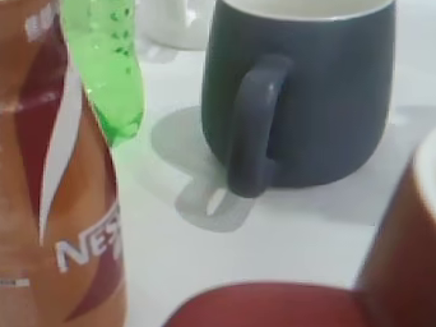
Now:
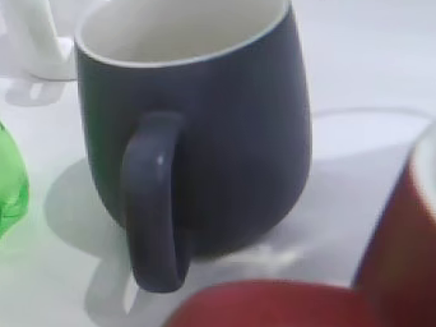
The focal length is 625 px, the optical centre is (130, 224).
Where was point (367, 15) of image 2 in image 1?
out of view
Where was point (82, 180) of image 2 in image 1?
[184, 121]
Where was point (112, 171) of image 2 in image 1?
[223, 102]
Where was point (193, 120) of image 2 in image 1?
[300, 67]
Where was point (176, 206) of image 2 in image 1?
[269, 136]
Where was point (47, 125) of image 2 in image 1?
[161, 78]
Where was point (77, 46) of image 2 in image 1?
out of view
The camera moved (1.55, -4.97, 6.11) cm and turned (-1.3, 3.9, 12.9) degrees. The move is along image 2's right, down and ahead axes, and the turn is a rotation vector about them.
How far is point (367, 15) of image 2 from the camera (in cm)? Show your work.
Match in image 1: out of view, so can't triangulate
Depth by eye ~ 38.0 cm
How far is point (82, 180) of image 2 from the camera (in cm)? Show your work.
Match in image 1: (184, 121)
Lens distortion: small
Corrected for the turn = (184, 121) rotated by (1.3, -3.9, -12.9) degrees = (116, 102)
Disparity in y = 102 - 180 = -78 px
Pixels from centre = 102 - 224 = -122 px
Depth = (focal length * move down - pixels from centre * move ahead) / disparity = (625 * (-4.97) - (-122) * 6.11) / (-78) = (-3106.25 - (-745.42)) / (-78) = -2360.83 / (-78) = 30.3 cm
